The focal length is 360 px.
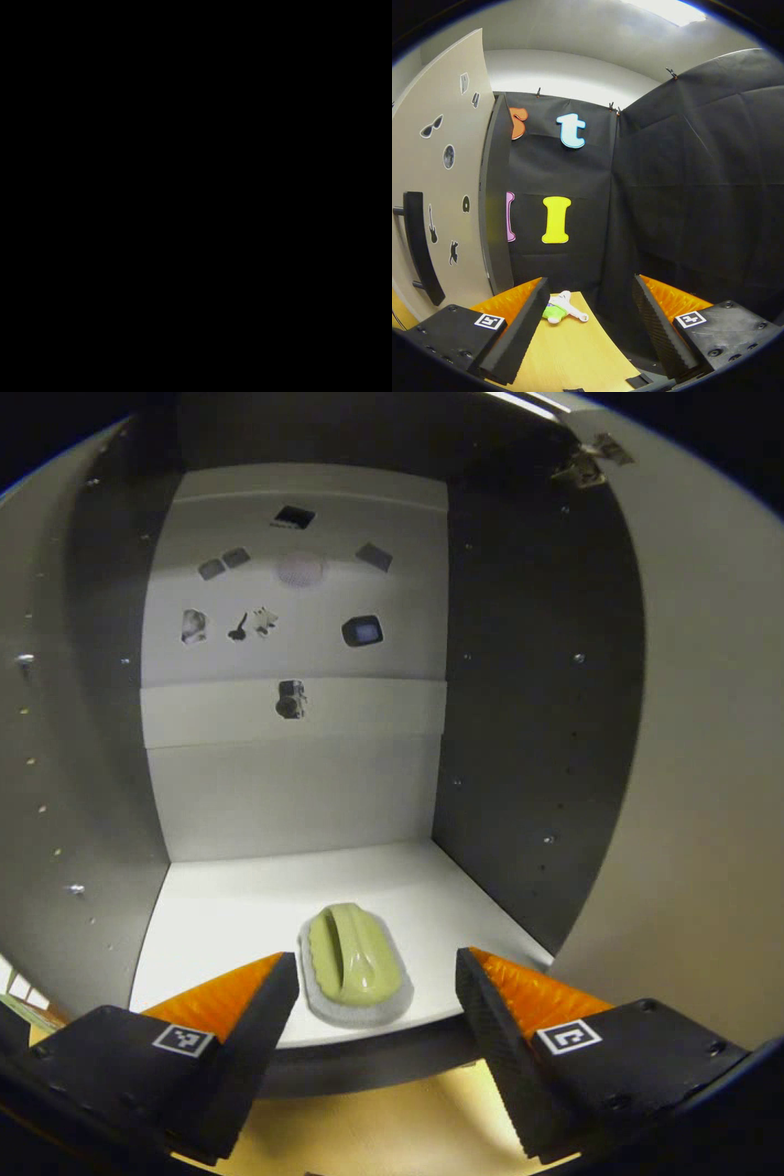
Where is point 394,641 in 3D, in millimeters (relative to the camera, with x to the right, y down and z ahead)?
(5, -199, 401)

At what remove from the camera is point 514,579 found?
0.271m

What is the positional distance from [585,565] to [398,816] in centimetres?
40.2

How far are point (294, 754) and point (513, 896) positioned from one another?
30.0 cm

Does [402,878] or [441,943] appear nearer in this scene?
[441,943]

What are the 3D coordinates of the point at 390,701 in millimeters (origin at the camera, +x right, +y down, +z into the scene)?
(-1, -115, 422)

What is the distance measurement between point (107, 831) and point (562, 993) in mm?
323

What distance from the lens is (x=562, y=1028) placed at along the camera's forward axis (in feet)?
0.213

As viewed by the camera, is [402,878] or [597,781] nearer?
[597,781]

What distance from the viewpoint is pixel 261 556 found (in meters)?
0.316

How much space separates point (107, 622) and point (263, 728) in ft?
0.732

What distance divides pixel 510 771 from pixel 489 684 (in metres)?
0.106

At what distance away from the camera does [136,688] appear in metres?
0.296

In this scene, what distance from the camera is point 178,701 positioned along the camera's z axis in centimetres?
33.3

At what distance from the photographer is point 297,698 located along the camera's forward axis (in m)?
0.383

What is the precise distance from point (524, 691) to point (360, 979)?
0.296m

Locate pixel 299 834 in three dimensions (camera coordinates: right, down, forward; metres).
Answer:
(-0.118, 0.073, 0.437)

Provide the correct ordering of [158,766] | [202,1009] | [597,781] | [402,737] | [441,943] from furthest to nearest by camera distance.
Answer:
[402,737], [158,766], [441,943], [597,781], [202,1009]

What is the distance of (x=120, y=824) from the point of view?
249 millimetres

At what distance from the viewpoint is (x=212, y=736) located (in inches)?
14.18

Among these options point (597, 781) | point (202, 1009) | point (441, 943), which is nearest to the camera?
point (202, 1009)

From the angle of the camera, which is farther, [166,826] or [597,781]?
[166,826]

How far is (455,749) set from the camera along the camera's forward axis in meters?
0.427
